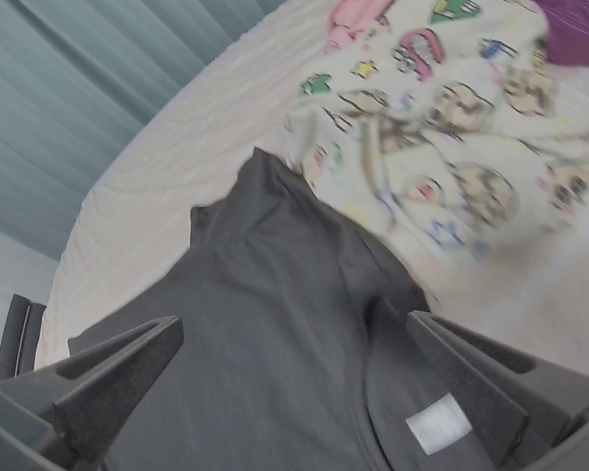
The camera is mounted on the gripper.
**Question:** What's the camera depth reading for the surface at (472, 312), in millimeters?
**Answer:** 129

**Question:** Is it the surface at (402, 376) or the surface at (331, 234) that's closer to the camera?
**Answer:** surface at (402, 376)

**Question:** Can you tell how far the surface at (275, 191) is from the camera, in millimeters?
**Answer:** 232

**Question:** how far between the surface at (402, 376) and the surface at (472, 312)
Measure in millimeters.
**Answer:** 56

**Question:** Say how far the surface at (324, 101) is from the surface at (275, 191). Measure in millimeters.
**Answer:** 100

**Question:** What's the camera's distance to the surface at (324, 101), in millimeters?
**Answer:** 155

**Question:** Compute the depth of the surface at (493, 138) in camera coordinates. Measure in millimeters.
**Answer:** 123

